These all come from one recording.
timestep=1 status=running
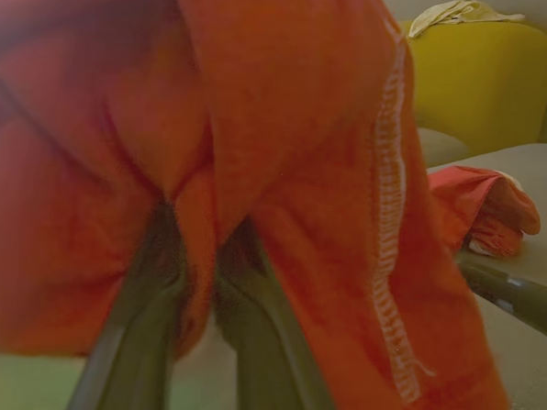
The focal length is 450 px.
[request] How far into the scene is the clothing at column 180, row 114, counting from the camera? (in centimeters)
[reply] It's 8.6 cm away.
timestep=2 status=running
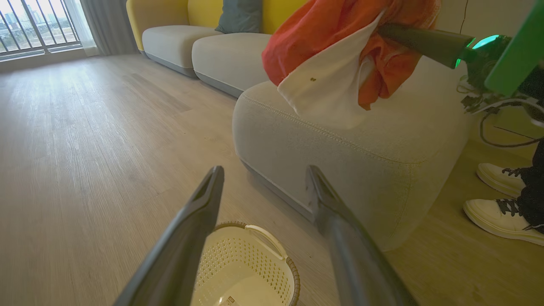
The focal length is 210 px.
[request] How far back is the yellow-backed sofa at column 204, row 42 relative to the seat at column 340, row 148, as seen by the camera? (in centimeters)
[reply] The yellow-backed sofa at column 204, row 42 is 104.4 cm farther back.
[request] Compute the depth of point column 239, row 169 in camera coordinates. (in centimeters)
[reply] It's roughly 85.1 cm from the lens.
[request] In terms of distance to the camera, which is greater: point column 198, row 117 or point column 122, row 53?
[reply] Probably point column 122, row 53.
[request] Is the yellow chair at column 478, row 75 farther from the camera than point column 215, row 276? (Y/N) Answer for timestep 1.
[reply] Y
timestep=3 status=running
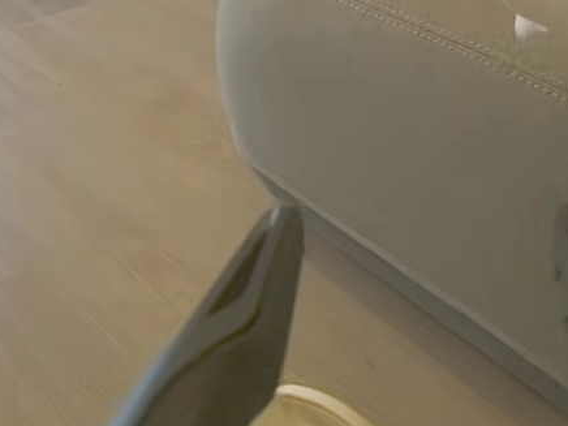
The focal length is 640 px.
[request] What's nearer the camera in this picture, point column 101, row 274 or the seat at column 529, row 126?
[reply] The seat at column 529, row 126 is closer.
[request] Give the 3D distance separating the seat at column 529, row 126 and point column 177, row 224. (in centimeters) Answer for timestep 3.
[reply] About 51.3 cm apart.
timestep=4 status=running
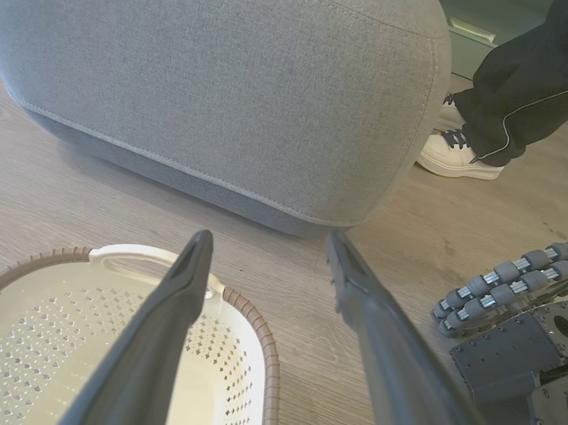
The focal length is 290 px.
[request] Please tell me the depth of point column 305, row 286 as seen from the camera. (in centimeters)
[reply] The camera is 43.9 cm from point column 305, row 286.
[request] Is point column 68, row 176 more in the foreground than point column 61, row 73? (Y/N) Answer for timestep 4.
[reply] N
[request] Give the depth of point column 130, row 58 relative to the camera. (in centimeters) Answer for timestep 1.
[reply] I'd estimate 8.9 cm.
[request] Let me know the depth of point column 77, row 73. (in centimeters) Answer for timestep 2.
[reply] Point column 77, row 73 sits about 200.6 cm away.
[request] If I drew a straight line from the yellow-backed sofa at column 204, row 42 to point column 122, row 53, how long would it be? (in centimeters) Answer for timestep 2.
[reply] roughly 204.1 cm
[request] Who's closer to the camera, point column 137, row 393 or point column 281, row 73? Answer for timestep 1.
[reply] It's point column 137, row 393.
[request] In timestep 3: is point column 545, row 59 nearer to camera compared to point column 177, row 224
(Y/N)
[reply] Y
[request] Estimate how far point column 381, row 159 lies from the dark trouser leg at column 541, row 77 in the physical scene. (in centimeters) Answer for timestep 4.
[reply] About 52.7 cm apart.
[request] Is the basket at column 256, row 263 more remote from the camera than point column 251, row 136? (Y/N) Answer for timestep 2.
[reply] N
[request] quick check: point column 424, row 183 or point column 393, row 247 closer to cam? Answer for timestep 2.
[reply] Pretty sure it's point column 424, row 183.
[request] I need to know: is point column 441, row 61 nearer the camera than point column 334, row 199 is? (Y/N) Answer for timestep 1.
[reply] N
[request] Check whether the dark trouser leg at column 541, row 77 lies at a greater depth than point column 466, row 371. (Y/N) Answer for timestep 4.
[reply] Y
